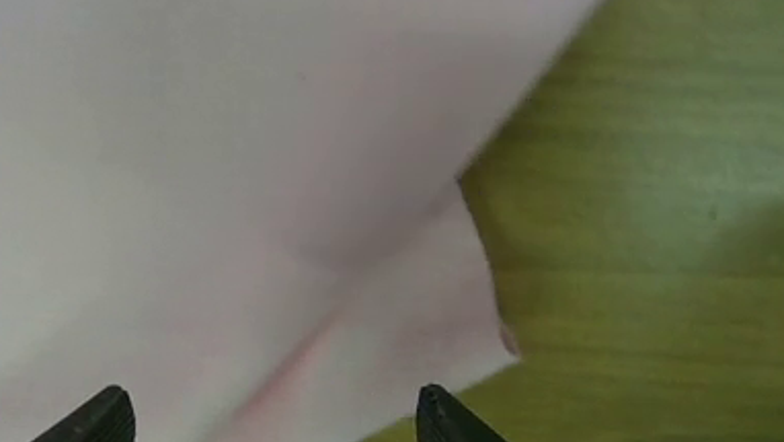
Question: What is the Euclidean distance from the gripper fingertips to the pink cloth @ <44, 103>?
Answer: 4.0 inches.

